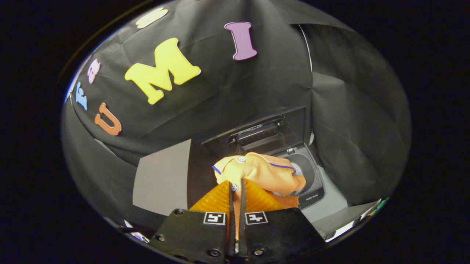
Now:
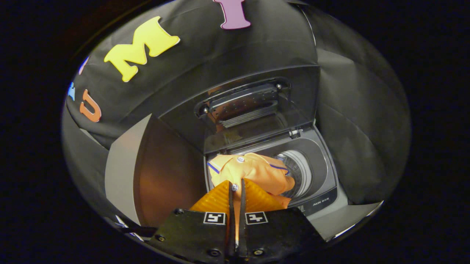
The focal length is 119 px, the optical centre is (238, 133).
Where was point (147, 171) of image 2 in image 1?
[194, 180]
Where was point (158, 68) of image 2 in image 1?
[181, 94]
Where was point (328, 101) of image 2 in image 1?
[321, 119]
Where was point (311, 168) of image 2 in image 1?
[304, 175]
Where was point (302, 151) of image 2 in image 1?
[297, 163]
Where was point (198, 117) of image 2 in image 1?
[228, 144]
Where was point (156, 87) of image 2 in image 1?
[179, 111]
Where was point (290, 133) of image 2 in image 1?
[288, 150]
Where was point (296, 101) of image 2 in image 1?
[291, 131]
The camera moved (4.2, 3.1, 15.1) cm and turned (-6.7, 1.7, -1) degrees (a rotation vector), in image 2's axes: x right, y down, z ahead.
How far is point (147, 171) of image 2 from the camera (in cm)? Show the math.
In image 1: (194, 180)
Lens distortion: too large to triangulate
Depth by eye ≈ 17.5 cm
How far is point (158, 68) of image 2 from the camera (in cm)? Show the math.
In image 1: (181, 94)
Lens distortion: too large to triangulate
Depth by eye ≈ 34.1 cm
